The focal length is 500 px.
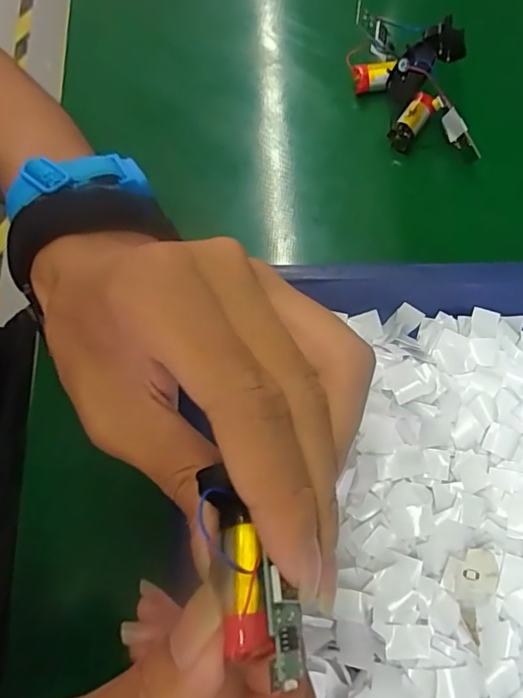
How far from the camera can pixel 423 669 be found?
0.21 metres

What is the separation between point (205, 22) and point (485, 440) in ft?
1.11

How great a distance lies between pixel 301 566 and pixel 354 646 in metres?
0.14

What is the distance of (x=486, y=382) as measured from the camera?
0.796 feet

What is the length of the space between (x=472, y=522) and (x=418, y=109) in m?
0.25

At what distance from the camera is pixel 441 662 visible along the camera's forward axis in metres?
0.20

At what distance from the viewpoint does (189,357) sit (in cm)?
12.2

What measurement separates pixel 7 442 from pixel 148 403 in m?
0.24

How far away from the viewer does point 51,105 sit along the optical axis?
0.31 meters

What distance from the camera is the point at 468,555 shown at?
21.6 cm

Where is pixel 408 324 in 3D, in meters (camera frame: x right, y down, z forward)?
(0.083, -0.012, 0.263)

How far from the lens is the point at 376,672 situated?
0.677 ft

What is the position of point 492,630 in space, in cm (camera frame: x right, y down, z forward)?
(10.7, 13.1, 20.6)

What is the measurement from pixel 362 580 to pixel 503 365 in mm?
130

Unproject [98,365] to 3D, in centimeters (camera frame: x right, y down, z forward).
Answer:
(-4.6, 0.6, 16.0)

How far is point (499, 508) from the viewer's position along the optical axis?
223 millimetres

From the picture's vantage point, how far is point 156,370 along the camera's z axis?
6.25 inches

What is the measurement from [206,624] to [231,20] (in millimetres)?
376
